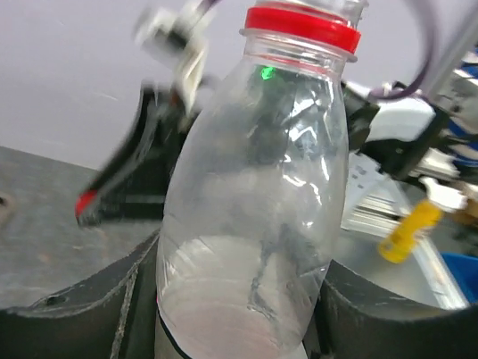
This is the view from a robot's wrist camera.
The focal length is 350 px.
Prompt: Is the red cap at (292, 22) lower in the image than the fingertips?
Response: no

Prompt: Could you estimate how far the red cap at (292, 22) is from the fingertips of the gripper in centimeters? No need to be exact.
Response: 9 centimetres

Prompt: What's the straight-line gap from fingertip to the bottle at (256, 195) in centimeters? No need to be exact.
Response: 7 centimetres

